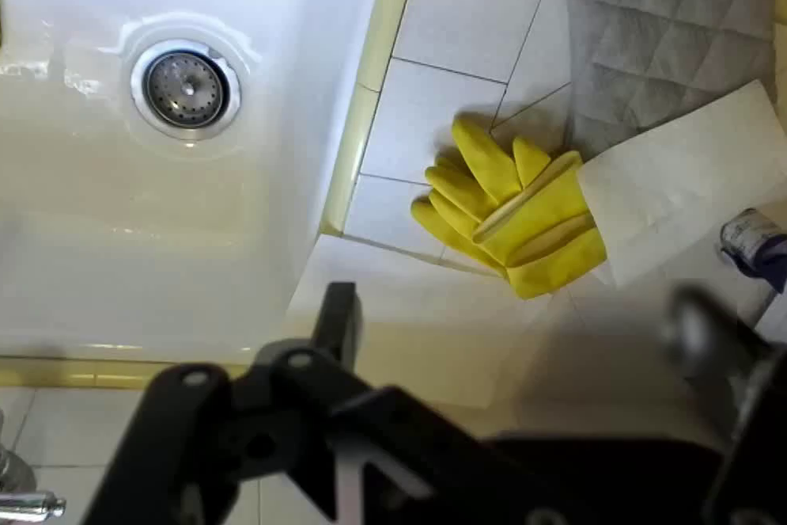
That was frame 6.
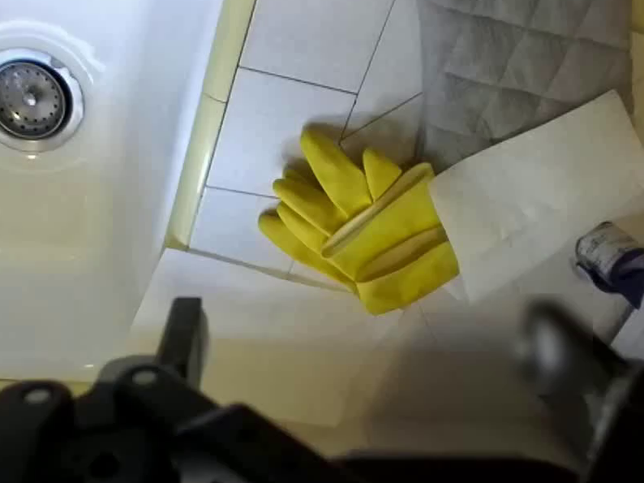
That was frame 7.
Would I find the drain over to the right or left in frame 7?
Left.
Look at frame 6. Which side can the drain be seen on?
Left.
